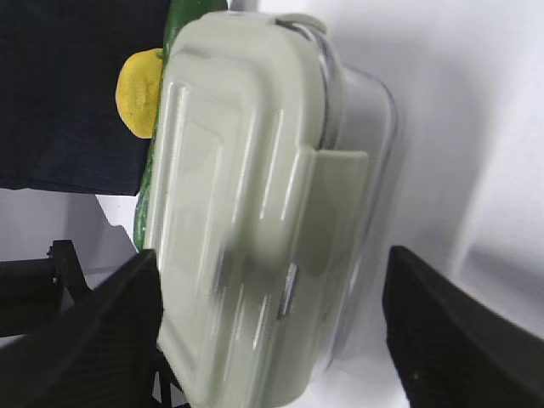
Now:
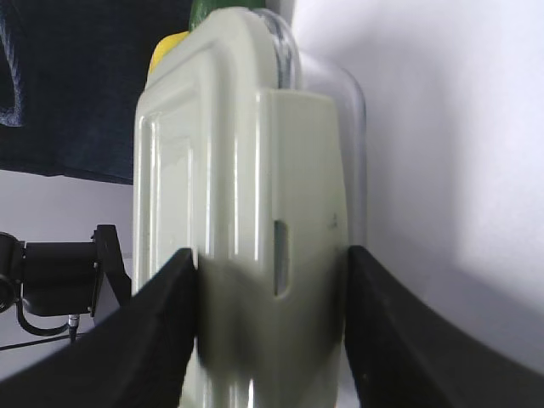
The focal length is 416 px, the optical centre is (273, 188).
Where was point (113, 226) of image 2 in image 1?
[70, 241]
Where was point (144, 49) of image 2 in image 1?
[110, 65]
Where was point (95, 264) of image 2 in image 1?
[54, 280]
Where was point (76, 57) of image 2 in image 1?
[45, 73]
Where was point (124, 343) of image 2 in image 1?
on the gripper
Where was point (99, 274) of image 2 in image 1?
[60, 288]
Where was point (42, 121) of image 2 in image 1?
[10, 135]
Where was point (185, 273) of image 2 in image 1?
on the gripper
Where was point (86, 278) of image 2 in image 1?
[44, 295]
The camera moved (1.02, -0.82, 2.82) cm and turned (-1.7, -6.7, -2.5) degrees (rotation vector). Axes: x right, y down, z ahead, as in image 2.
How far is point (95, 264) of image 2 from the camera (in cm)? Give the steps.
In image 1: (54, 280)
Lens distortion: small
Corrected for the turn = (54, 280) rotated by (1.7, 6.7, 2.5) degrees = (111, 255)
Disparity in x = 111 - 95 = 16 px
Pixels from centre = 111 - 273 = -162 px
Depth = (focal length × move right - pixels from centre × move ahead) / disparity = (416 × 1.02 - (-162) × 2.82) / 16 = (424.32 - (-456.84)) / 16 = 881.16 / 16 = 55.1 cm
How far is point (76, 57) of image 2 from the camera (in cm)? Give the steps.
In image 1: (45, 73)
Lens distortion: small
Corrected for the turn = (45, 73) rotated by (1.7, 6.7, 2.5) degrees = (108, 58)
Disparity in x = 108 - 76 = 32 px
Pixels from centre = 108 - 273 = -165 px
Depth = (focal length × move right - pixels from centre × move ahead) / disparity = (416 × 1.02 - (-165) × 2.82) / 32 = (424.32 - (-465.3)) / 32 = 889.62 / 32 = 27.8 cm
